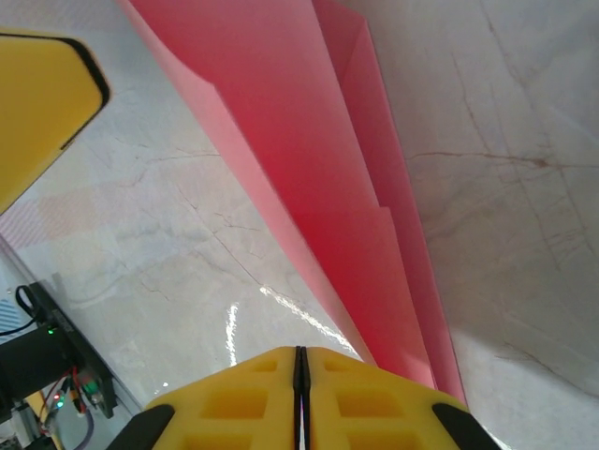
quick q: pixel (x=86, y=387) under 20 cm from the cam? no
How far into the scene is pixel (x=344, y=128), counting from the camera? ~9.6 cm
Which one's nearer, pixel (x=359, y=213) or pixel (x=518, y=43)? pixel (x=518, y=43)
